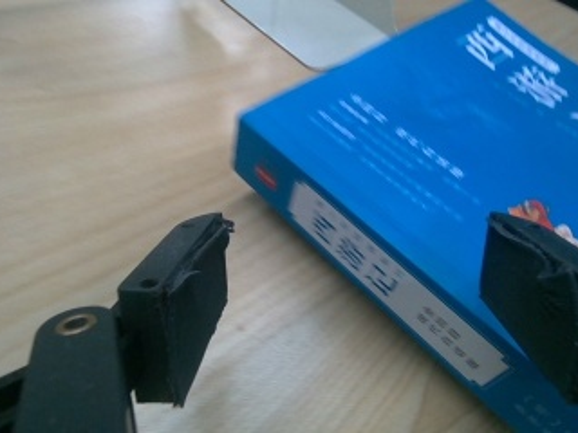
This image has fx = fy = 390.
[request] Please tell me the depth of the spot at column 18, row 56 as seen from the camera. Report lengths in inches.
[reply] 8.8 in.
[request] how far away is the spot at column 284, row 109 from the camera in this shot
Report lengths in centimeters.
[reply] 15.1 cm.
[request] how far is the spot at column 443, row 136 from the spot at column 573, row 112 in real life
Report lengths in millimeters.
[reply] 75 mm.
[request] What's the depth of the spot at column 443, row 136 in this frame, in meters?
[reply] 0.152 m.
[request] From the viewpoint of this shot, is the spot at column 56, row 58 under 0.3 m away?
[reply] Yes.
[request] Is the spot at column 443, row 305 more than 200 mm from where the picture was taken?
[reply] No.
